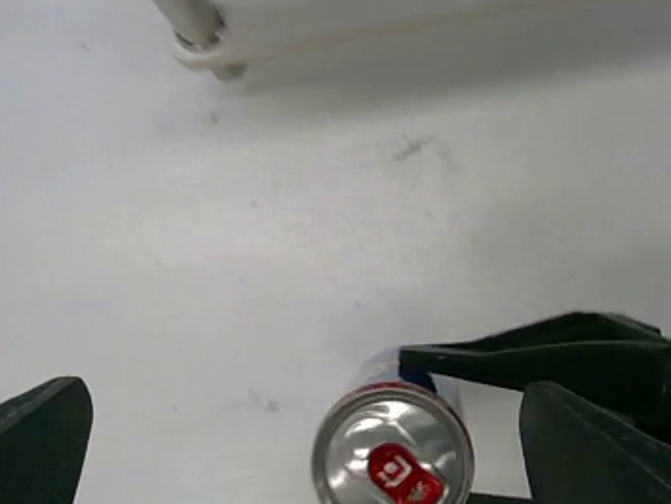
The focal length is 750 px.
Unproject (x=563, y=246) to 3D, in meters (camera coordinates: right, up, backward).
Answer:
(0.143, 0.003, -0.468)

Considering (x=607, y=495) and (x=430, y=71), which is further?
(x=430, y=71)

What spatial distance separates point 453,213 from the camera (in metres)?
0.476

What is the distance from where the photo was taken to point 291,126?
1.609ft

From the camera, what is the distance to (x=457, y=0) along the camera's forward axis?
16.65 inches

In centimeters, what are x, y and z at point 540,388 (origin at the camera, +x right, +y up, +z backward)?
(3.9, -2.6, -13.9)

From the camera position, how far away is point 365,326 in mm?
474

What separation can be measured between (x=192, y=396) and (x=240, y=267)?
9.0cm

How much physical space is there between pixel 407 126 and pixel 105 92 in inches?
7.96

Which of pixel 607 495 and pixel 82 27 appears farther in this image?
pixel 82 27

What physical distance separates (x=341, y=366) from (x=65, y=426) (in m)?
0.343

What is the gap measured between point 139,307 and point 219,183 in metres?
0.097

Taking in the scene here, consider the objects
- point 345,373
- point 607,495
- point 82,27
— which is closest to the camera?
point 607,495

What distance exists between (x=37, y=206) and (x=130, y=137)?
78 mm

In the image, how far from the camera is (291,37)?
0.428 metres

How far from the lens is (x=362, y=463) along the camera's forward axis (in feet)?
0.750

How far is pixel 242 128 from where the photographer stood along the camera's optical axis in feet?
1.618

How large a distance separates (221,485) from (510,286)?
22.5 centimetres

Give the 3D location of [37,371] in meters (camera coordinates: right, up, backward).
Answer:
(-0.200, -0.080, -0.490)

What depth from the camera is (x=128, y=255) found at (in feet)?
1.613

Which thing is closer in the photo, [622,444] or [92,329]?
[622,444]

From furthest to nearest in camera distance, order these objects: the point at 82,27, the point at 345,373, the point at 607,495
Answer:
the point at 82,27 > the point at 345,373 > the point at 607,495

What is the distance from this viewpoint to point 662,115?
0.470m
